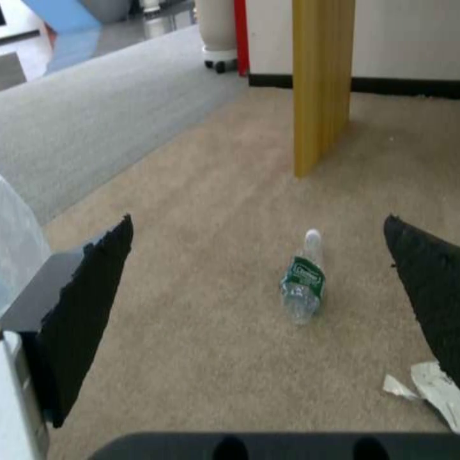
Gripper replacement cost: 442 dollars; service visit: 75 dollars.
How wide must the gripper open to fit around the bottle at <303, 288>, in millimetres? Return JSON.
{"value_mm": 71}
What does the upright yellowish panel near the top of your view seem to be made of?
It seems to be made of wood.
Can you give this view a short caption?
Plastic bottle on a carpeted floor
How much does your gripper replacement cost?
442 dollars
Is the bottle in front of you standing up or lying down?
Lying down
How far is the bottle at <303, 288> from where the picture was taken, in millimetres? Return JSON.
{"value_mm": 497}
